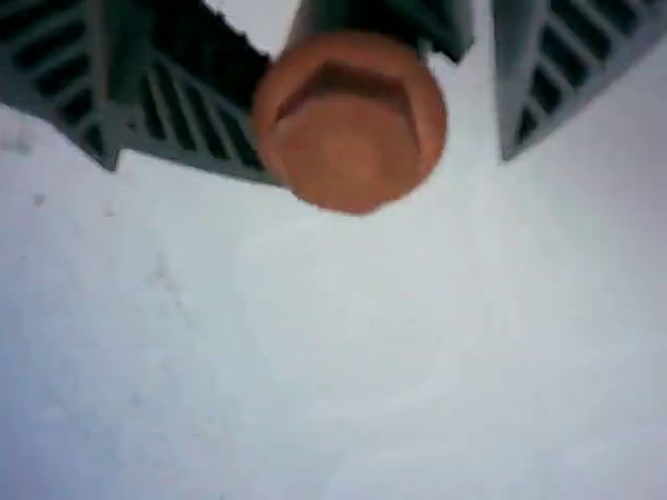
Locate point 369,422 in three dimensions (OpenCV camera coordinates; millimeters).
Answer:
(22, 85, 226)

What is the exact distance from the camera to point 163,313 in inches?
8.12

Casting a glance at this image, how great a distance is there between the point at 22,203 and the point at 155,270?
0.059 meters

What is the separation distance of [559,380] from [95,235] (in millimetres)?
252

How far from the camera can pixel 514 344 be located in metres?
0.263

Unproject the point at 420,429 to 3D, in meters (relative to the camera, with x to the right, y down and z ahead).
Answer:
(0.048, 0.091, 0.234)

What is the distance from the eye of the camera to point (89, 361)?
193 mm

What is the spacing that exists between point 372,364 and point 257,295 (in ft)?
0.216

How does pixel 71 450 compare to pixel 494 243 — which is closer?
pixel 71 450

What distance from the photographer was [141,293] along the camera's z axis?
205mm

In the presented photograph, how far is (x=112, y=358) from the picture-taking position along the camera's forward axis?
19.6cm

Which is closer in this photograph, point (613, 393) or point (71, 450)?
point (71, 450)

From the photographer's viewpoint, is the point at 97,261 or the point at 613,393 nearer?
the point at 97,261

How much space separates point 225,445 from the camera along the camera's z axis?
20.4 cm

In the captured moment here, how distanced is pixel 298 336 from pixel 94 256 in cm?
9.6

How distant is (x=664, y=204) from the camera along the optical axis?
29.6cm

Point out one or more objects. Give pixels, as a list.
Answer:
- dark sleeve (364, 11)

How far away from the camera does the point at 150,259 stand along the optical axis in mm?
209
